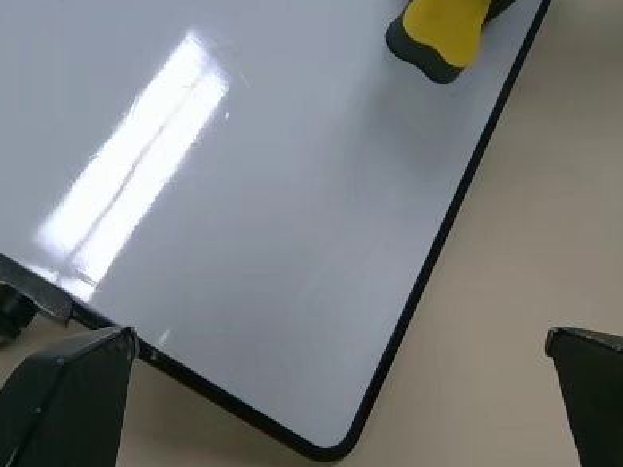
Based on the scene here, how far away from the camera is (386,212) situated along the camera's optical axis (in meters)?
0.244

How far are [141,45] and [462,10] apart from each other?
0.451 feet

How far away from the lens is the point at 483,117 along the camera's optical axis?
11.08 inches

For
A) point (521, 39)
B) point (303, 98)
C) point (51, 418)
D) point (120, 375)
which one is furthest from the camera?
point (521, 39)

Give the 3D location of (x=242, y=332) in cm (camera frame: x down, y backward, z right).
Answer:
(3.3, -20.5, -2.3)

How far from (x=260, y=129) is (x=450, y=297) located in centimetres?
9.4

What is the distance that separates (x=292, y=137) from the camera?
236 millimetres

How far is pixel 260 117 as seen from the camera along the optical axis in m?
0.233

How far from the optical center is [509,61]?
299 millimetres

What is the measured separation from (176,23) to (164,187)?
62 millimetres

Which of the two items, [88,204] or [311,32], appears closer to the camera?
[88,204]

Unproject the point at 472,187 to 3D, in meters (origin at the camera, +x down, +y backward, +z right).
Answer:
(-0.019, -0.268, 0.067)

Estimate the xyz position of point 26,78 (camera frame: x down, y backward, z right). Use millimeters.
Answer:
(-48, -197, -89)

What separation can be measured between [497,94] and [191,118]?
5.68 inches

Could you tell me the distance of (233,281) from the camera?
0.209 meters

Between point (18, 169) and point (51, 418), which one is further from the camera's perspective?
point (18, 169)

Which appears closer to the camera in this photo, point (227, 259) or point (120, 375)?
point (120, 375)

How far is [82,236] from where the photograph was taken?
0.191 metres

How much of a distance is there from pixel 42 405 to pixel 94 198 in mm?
139

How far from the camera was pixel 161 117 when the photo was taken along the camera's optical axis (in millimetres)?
215

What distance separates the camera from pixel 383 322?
227 mm

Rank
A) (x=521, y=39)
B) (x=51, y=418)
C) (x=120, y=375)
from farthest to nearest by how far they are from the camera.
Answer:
(x=521, y=39)
(x=120, y=375)
(x=51, y=418)

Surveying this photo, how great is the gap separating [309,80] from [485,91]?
0.087 metres
